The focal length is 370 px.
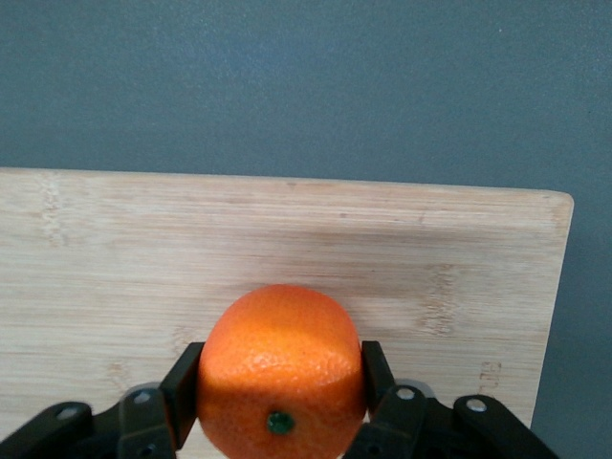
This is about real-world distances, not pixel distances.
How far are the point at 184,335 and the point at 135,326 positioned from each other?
2.5 cm

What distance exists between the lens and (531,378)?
18.3cm

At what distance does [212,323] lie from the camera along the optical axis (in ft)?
0.594

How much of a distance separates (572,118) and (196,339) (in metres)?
0.208

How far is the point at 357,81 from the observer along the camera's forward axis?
0.553ft

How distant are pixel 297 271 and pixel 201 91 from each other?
94 mm

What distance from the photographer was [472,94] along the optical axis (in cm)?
16.9

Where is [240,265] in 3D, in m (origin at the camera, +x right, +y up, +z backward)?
(-0.032, -0.015, -0.174)

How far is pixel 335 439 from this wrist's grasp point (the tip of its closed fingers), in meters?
0.043

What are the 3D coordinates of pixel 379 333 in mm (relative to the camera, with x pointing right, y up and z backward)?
(34, -48, -179)

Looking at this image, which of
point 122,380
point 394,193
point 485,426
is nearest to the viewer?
point 485,426

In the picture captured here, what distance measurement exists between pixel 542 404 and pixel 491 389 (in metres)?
0.045

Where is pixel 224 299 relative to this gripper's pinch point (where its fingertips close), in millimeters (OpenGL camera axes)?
(-30, 30, -14)

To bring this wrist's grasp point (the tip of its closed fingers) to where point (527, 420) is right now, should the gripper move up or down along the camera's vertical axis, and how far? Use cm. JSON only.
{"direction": "down", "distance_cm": 3.4}

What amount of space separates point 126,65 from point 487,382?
229mm

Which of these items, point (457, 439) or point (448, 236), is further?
point (448, 236)

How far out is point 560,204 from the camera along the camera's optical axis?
16.4cm

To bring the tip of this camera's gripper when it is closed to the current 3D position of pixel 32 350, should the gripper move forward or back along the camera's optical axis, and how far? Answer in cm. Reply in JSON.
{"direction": "forward", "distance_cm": 2.4}

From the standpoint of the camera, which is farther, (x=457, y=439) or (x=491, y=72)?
(x=491, y=72)

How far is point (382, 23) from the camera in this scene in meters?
0.163

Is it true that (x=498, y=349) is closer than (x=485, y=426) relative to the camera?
No

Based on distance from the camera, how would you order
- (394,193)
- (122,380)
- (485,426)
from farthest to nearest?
(122,380) → (394,193) → (485,426)

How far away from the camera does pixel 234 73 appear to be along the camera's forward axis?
0.551 feet

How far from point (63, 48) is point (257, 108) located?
91 mm

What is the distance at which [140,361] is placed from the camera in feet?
0.614

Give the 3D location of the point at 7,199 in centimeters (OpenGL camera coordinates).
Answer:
(-14.0, 1.6, -17.0)

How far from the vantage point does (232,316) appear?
14.1 cm
